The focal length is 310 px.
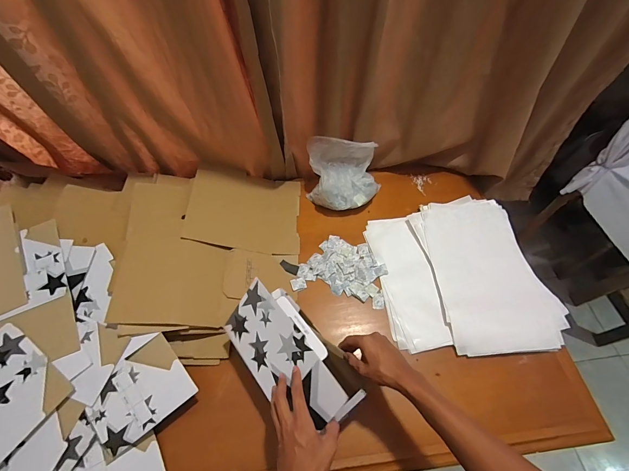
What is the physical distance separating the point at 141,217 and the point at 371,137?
652 millimetres

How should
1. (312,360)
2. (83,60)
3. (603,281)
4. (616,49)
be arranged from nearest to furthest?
(312,360)
(83,60)
(616,49)
(603,281)

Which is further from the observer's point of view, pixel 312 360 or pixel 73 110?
pixel 73 110

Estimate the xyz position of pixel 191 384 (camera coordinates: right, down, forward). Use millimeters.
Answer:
(-254, 307, 631)

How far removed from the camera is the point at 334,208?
89.8 centimetres

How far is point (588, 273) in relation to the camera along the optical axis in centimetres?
148.1

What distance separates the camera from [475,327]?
0.726 metres

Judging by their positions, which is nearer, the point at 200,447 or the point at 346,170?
the point at 200,447

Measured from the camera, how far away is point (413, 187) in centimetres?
98.3

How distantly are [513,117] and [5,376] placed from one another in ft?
4.038

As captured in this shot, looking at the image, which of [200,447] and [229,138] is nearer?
[200,447]

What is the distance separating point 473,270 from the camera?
0.805m

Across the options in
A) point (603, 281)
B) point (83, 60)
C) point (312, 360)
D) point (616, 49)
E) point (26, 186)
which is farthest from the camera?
point (603, 281)

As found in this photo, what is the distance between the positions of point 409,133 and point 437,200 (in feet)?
0.741

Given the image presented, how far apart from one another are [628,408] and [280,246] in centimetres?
171.7

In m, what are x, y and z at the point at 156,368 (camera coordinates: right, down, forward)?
(-0.326, 0.277, 0.635)

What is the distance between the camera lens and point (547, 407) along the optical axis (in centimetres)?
66.4

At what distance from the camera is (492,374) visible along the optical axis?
2.301 ft

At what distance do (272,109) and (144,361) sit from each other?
0.617 meters

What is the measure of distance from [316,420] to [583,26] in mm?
954

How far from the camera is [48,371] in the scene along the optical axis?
59.9 cm

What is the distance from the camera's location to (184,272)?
0.724 meters

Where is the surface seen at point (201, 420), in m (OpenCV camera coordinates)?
(-0.240, 0.395, 0.652)
